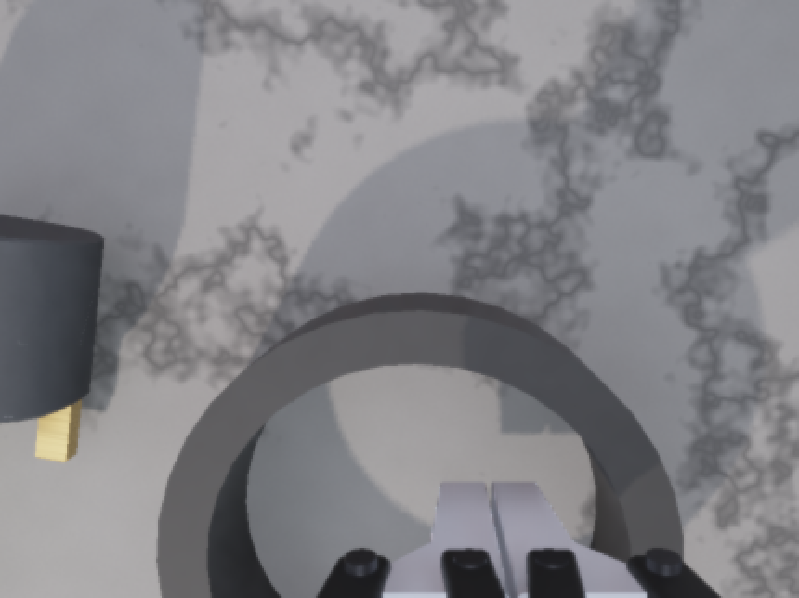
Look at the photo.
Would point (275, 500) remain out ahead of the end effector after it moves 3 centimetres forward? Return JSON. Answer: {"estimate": false}
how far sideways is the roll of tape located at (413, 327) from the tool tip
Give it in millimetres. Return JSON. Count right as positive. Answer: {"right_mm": -14}
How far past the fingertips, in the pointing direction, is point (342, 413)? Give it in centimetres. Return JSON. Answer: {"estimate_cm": 1.4}
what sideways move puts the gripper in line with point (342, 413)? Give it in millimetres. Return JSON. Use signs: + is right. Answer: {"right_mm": -30}
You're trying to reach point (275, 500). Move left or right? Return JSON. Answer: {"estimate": "left"}
